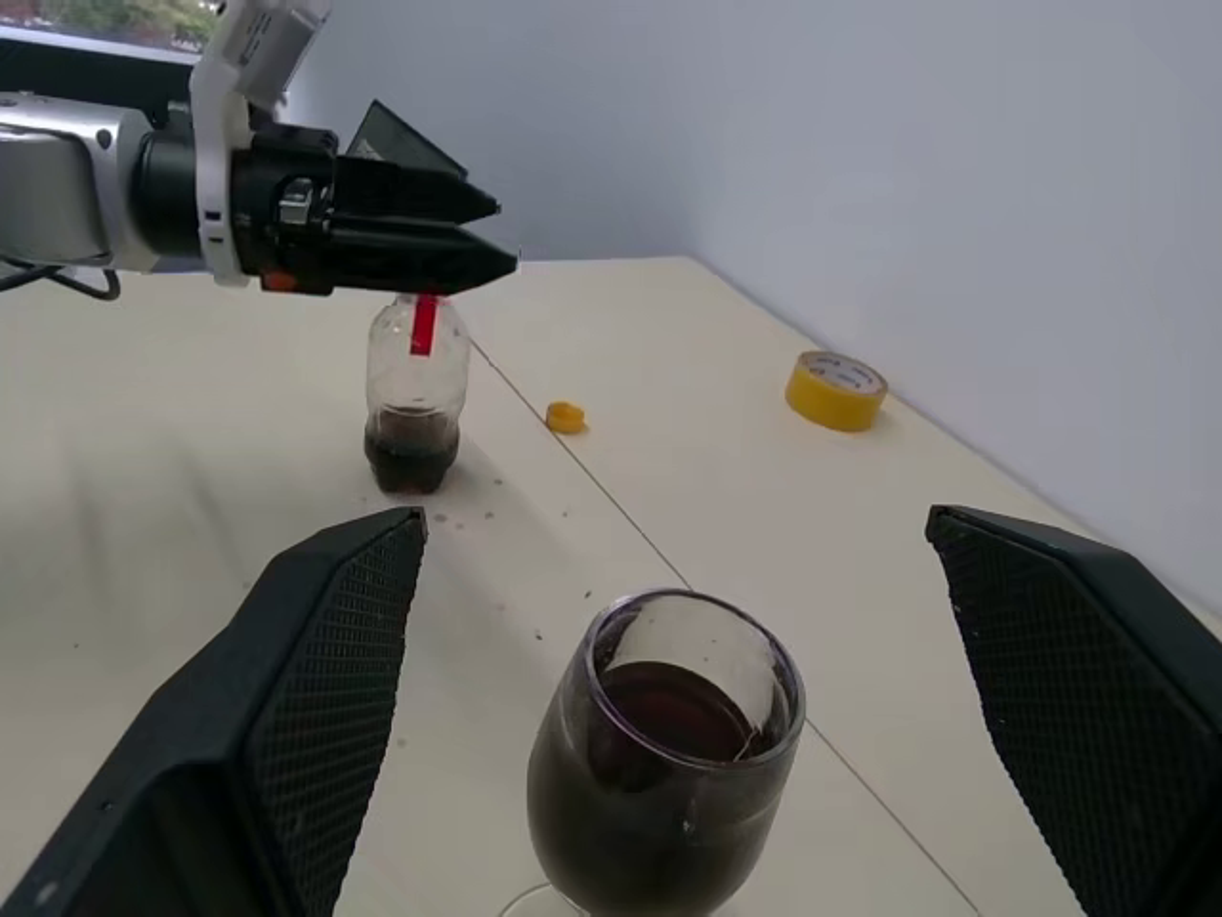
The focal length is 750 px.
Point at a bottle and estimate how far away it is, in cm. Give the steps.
Position in the image: (411, 392)
Edge pixels: (365, 392), (464, 397)
Span in the image = √((464 − 365)² + (397 − 392)²) = 99 px
Physical span ≈ 6.2 cm
Depth = focal length × physical span ÷ span in the image = 750 × 6.2 ÷ 99 = 47.0 cm
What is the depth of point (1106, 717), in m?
0.068
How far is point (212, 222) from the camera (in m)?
0.294
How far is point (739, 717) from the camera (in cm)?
22.4
